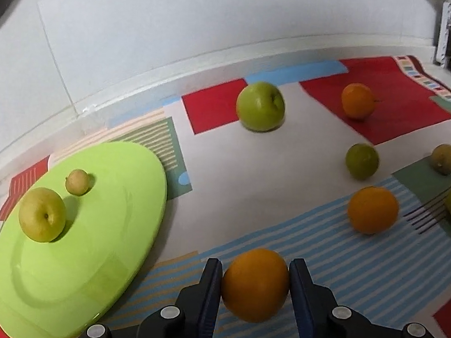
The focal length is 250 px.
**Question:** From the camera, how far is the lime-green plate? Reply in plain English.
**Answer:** Somewhere near 6.5 inches.

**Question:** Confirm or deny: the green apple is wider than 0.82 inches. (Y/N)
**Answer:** Y

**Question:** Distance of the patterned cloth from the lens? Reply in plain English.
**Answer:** 9.3 inches or so.

